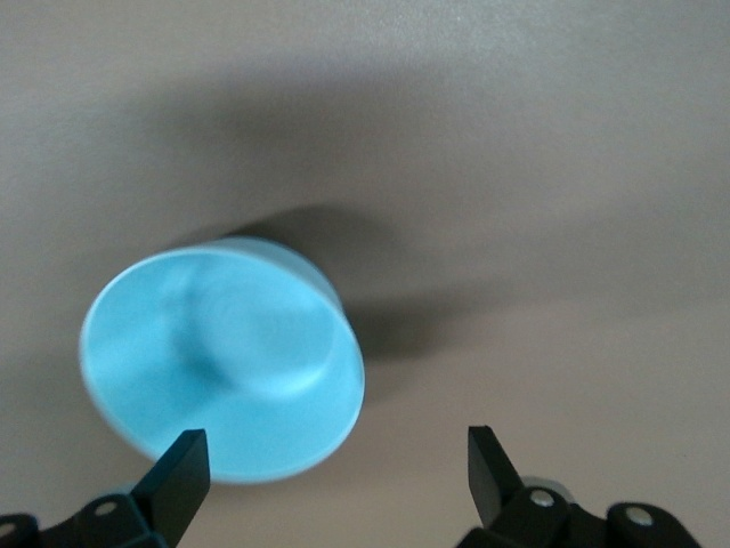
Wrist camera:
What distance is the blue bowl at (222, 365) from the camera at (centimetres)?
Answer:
23.9 centimetres
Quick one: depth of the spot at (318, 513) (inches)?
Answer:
11.3 inches
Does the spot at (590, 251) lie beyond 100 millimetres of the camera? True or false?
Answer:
true
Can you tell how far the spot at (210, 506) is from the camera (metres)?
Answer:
0.286 metres
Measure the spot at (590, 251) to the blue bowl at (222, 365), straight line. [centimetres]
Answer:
19.6 centimetres
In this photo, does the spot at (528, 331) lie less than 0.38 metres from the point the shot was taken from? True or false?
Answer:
true
